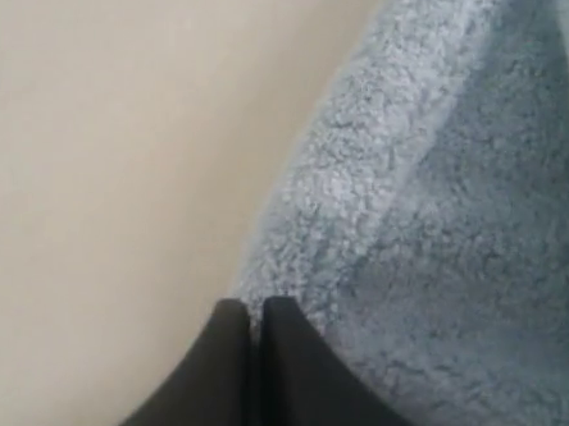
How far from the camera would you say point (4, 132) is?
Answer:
The depth is 16.7 centimetres.
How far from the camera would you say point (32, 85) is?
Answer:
The depth is 17.0 centimetres.
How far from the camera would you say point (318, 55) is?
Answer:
The depth is 15.4 centimetres.
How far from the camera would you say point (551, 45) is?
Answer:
The depth is 13.6 centimetres.
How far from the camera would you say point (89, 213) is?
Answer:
The depth is 15.3 centimetres.
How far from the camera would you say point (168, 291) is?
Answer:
The depth is 14.3 centimetres.
